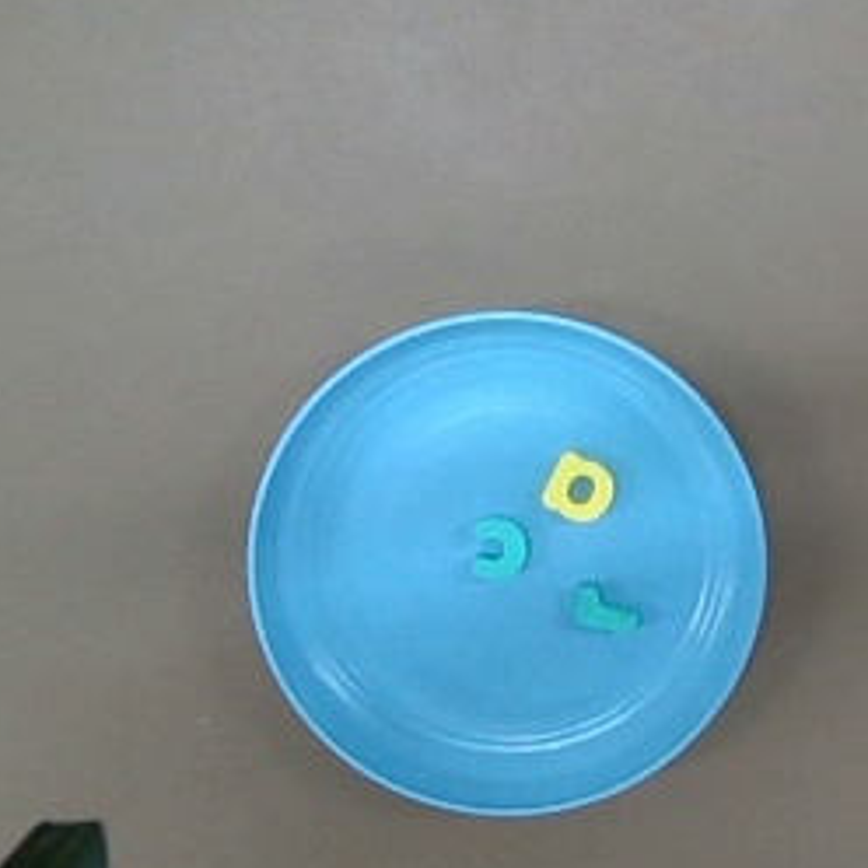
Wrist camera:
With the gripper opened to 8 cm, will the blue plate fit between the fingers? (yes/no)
no
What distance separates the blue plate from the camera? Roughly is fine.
About 54 cm from the camera.
